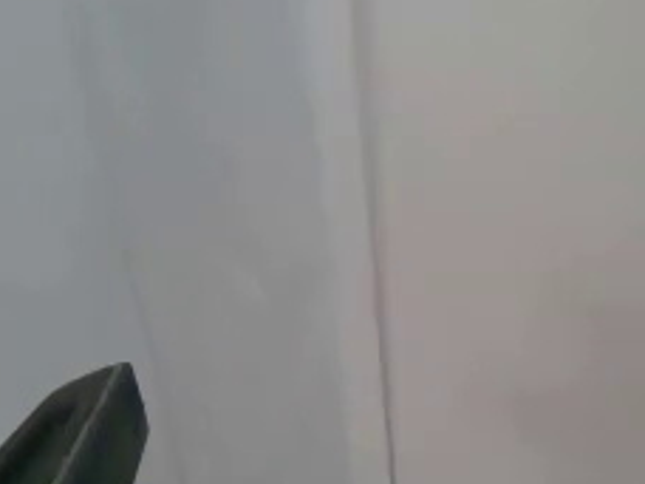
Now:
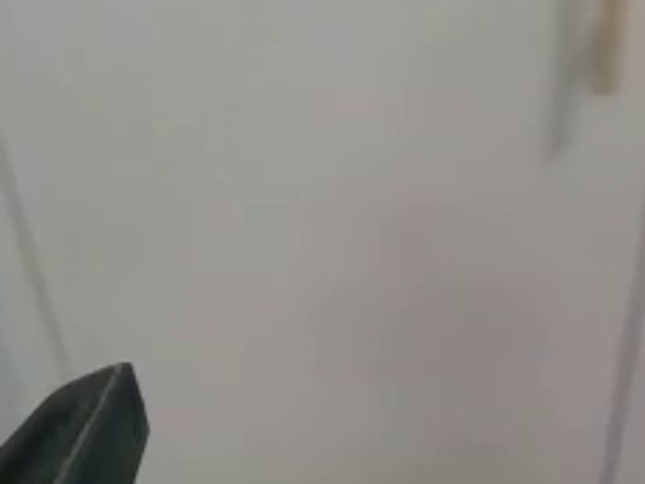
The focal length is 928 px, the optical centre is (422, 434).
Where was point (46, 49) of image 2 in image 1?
[445, 158]
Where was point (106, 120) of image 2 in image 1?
[486, 224]
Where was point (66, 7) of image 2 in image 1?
[473, 123]
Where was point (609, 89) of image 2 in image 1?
out of view
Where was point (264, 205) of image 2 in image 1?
[621, 313]
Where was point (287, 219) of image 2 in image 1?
[640, 328]
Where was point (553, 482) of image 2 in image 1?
out of view
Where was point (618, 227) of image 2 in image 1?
out of view
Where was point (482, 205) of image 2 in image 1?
out of view
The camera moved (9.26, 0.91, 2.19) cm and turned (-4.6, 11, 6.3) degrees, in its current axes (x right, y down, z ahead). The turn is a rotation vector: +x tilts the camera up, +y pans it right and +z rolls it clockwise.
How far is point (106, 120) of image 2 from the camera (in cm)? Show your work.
Match in image 1: (486, 224)
Lens distortion: small
With the camera's turn undone = (486, 224) rotated by (4.6, -11, -6.3) degrees = (278, 146)
Shift in x = 278 - 106 = 172 px
Pixels from centre = 278 - 422 = -144 px
Depth = (focal length * move right - pixels from centre * move ahead) / shift = (928 * 9.26 - (-144) * 2.19) / 172 = (8593.28 - (-315.36)) / 172 = 8908.64 / 172 = 51.8 cm
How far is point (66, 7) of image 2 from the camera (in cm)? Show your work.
Match in image 1: (473, 123)
Lens distortion: small
With the camera's turn undone = (473, 123) rotated by (4.6, -11, -6.3) degrees = (253, 39)
Shift in x = 253 - 66 = 187 px
Pixels from centre = 253 - 422 = -169 px
Depth = (focal length * move right - pixels from centre * move ahead) / shift = (928 * 9.26 - (-169) * 2.19) / 187 = (8593.28 - (-370.11)) / 187 = 8963.39 / 187 = 47.9 cm
